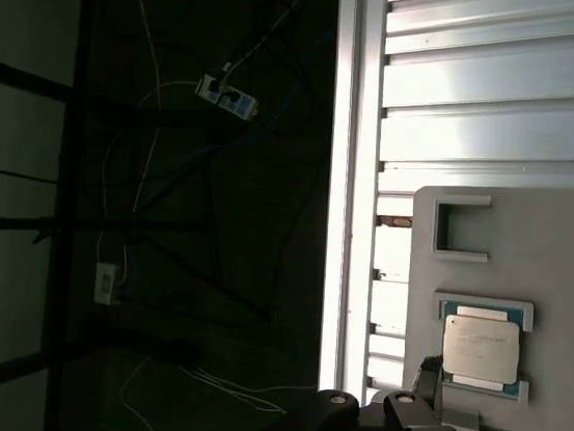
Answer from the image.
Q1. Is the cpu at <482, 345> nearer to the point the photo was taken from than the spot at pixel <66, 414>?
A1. Yep.

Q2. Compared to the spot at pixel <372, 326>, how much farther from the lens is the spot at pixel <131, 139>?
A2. 111 cm.

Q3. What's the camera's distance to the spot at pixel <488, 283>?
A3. 24 cm.

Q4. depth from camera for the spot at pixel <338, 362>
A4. 27 cm.

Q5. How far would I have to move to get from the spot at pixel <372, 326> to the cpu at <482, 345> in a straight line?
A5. 7 cm.

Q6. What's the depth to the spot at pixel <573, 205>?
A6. 23 cm.

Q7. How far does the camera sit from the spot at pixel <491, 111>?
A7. 25 cm.

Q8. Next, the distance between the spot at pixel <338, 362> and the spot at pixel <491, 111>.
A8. 18 cm.

